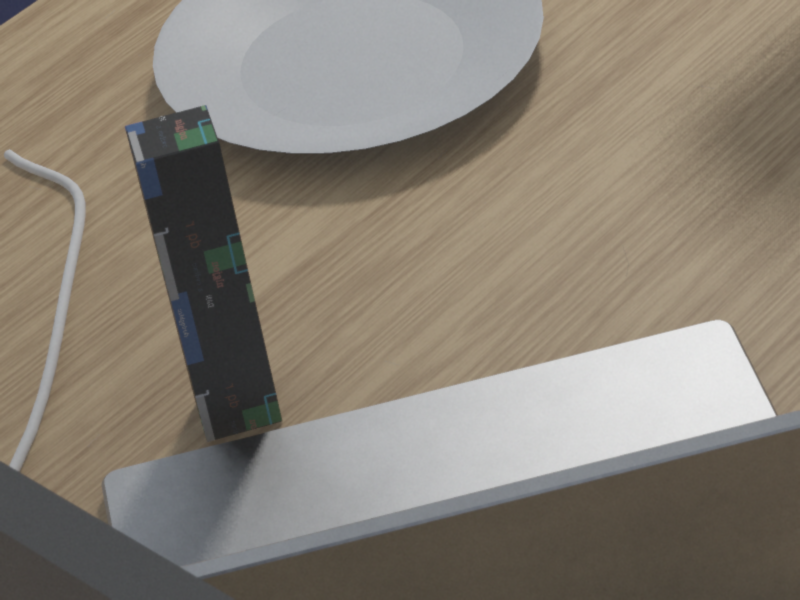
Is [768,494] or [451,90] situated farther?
[451,90]

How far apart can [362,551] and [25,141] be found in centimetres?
67.8

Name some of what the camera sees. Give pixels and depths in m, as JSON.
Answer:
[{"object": "box", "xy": [205, 270], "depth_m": 1.275}]

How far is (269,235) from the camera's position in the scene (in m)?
1.48

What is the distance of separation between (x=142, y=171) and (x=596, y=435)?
0.910ft

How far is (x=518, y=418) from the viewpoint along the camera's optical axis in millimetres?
1313

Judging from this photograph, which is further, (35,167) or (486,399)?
(35,167)

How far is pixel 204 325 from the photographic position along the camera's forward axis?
129.7 cm

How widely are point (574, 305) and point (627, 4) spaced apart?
30.0 centimetres

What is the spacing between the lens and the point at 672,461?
3.231ft

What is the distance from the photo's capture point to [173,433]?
4.457 ft

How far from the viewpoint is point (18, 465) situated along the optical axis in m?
1.35

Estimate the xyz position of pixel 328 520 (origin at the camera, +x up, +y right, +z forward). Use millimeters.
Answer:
(-114, -37, 1274)

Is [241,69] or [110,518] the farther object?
[241,69]

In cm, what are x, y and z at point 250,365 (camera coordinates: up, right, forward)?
(-3.5, -8.0, 132.2)

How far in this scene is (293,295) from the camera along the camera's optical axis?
1.44 metres

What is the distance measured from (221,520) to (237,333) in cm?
10.0

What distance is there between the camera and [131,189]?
1.53 meters
